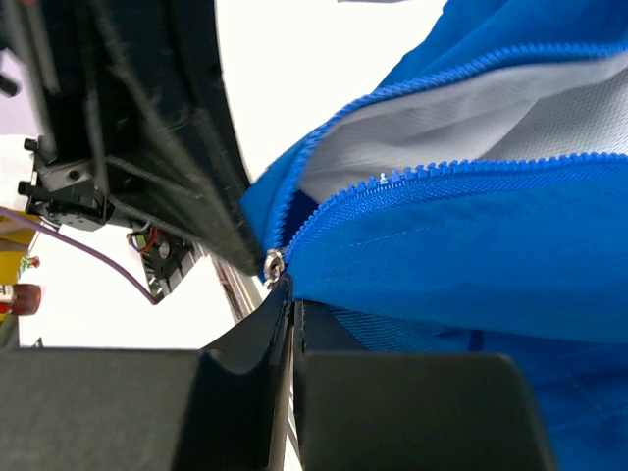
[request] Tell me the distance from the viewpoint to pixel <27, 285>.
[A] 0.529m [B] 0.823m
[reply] [B] 0.823m
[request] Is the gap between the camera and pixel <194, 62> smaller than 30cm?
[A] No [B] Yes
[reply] [B] Yes
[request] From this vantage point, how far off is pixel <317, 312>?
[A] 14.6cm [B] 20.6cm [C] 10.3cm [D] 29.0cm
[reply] [C] 10.3cm
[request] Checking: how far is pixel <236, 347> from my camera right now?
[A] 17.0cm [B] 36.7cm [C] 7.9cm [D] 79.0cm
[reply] [C] 7.9cm
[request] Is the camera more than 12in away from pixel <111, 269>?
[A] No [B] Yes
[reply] [B] Yes
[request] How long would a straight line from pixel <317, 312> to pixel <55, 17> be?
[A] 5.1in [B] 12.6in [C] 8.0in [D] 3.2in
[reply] [A] 5.1in
